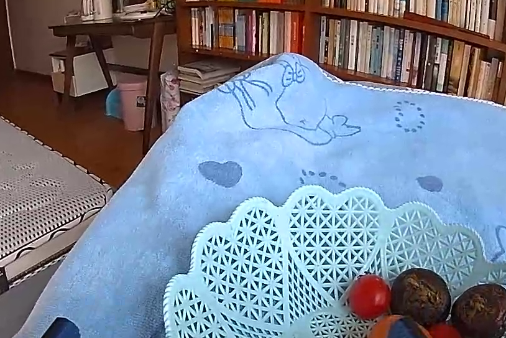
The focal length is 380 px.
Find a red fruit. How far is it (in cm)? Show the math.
Pixel: (370, 291)
Edges: (369, 274), (369, 319)
Apparent span = 319 - 274 = 45 px
Physical span: about 2.7 cm
Depth = focal length * physical span / apparent span = 380 * 2.7 / 45 = 22.8 cm
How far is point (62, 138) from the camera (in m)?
2.406
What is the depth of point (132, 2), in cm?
217.3
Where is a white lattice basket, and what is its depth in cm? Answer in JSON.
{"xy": [257, 317], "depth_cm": 21.4}
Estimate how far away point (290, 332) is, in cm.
21.8
